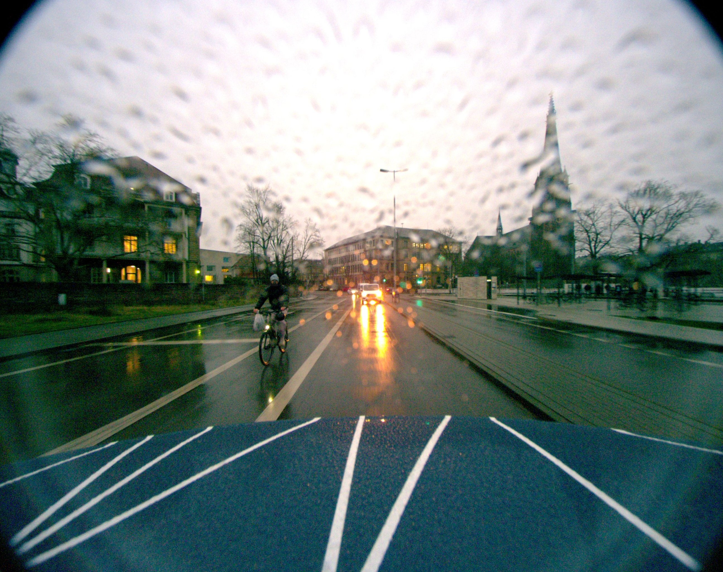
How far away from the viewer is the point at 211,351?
7353mm

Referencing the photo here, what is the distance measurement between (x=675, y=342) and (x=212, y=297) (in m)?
39.6

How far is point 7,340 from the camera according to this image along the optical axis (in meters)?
8.49

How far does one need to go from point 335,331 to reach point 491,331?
568 centimetres

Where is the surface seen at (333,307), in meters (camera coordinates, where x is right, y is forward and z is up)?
(-2.51, 21.75, -1.63)

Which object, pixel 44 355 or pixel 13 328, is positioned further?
pixel 13 328

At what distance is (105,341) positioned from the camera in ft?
28.9

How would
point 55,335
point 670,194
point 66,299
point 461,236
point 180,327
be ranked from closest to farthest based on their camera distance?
point 55,335 → point 180,327 → point 66,299 → point 670,194 → point 461,236

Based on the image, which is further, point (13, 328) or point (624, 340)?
point (13, 328)

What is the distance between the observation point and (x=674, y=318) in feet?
45.1

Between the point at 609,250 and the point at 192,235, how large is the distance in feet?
253

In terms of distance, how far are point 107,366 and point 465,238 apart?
268 ft

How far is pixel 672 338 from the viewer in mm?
7570

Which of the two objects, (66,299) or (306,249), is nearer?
(66,299)

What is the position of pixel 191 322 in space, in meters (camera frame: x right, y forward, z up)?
(-9.11, 13.50, -1.78)

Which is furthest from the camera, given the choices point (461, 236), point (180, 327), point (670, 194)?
point (461, 236)

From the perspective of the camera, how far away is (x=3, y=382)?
517 centimetres

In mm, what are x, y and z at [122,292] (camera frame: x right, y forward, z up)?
(-26925, 28379, -376)

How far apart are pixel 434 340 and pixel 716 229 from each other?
66.3 metres

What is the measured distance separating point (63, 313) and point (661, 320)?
31555 mm

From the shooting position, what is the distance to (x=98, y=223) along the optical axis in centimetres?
3030

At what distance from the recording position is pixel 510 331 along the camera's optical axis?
9.19 m

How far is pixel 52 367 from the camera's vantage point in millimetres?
6144
